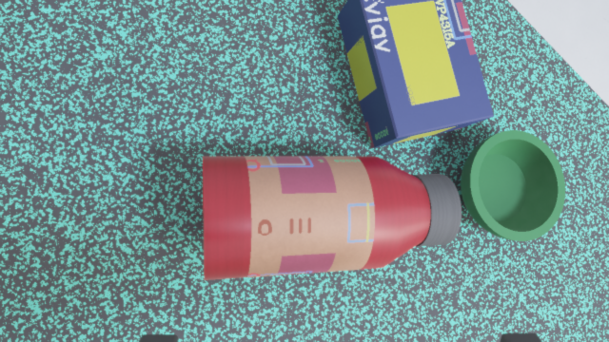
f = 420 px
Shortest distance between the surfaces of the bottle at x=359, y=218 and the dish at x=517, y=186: 2 cm
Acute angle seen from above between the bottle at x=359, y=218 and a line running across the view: 2°
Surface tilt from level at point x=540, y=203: 70°
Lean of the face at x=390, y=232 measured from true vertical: 70°
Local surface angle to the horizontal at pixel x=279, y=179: 32°
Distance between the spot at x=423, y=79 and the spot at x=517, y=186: 8 cm
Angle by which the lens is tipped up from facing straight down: 15°
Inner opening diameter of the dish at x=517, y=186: 4 cm
